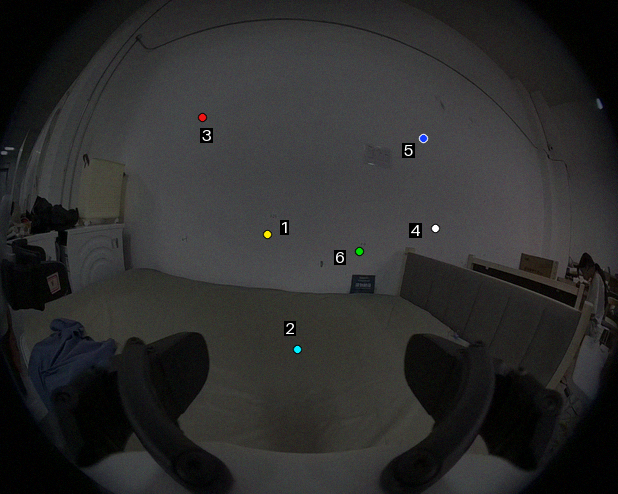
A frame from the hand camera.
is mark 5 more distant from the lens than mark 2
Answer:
Yes
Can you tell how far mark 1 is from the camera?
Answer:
1150 millimeters
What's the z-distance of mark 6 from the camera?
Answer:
1211 millimeters
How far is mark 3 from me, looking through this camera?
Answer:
988 millimeters
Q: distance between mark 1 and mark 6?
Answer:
616 millimeters
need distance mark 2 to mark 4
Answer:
1350 millimeters
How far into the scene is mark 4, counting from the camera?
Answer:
1241 millimeters
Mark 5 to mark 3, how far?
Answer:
1746 millimeters
